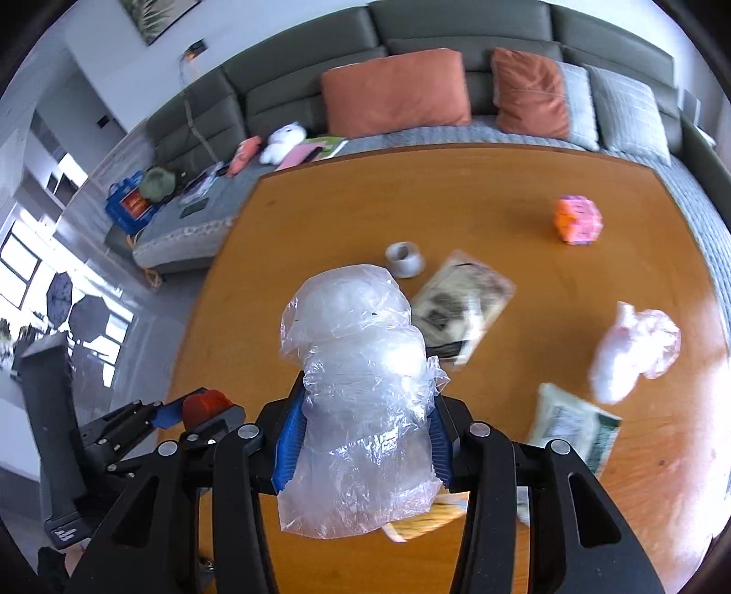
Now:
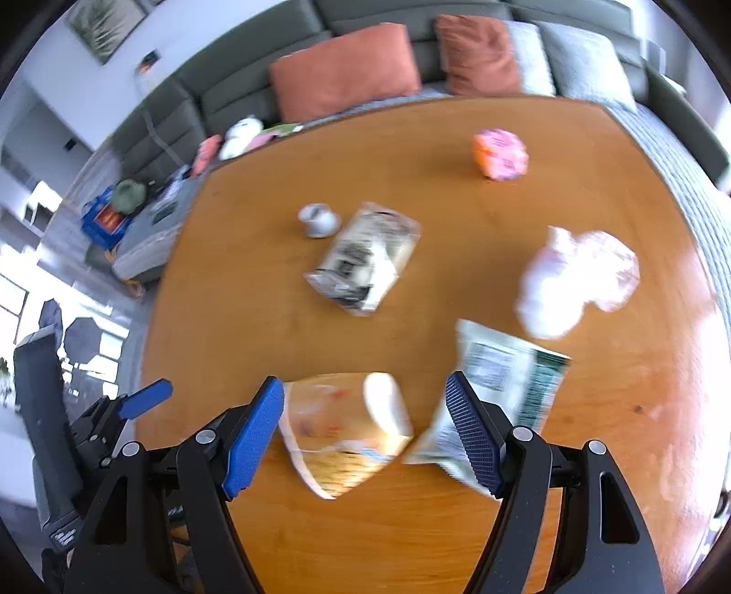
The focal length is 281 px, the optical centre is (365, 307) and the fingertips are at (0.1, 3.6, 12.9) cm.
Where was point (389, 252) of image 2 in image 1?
[482, 309]
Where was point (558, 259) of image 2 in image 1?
[627, 336]
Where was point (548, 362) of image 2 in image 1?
[606, 424]
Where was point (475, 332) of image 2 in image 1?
[555, 396]
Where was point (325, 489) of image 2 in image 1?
[401, 534]
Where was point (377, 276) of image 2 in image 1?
[471, 332]
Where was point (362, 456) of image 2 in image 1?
[447, 506]
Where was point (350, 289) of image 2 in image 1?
[445, 342]
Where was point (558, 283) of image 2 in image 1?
[625, 358]
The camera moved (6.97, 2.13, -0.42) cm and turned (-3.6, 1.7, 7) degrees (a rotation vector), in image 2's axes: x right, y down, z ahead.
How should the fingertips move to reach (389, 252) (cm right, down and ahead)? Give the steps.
In image 1: (482, 309)
Lens distortion: too large to triangulate
Depth by eye ≈ 22.1 cm
Right of the camera = (x - centre x) × depth / focal length = (389 - 365) × 22.1 / 281 = 1.9 cm
Down from the camera = (y - centre y) × depth / focal length = (252 - 307) × 22.1 / 281 = -4.3 cm
Offset = (right, down, depth) - fingertips = (1.9, -4.3, 22.1) - (0.1, 3.6, 12.9) = (1.8, -7.9, 9.2) cm
Would closing now pinch that exact spot? no
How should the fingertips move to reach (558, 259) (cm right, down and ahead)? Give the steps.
In image 1: (627, 336)
Lens distortion: too large to triangulate
Depth by eye ≈ 15.9 cm
Right of the camera ≈ 13.4 cm
Down from the camera ≈ -3.3 cm
Offset = (right, down, depth) - fingertips = (13.4, -3.3, 15.9) - (0.1, 3.6, 12.9) = (13.3, -6.9, 3.0) cm
Would closing now pinch that exact spot? no
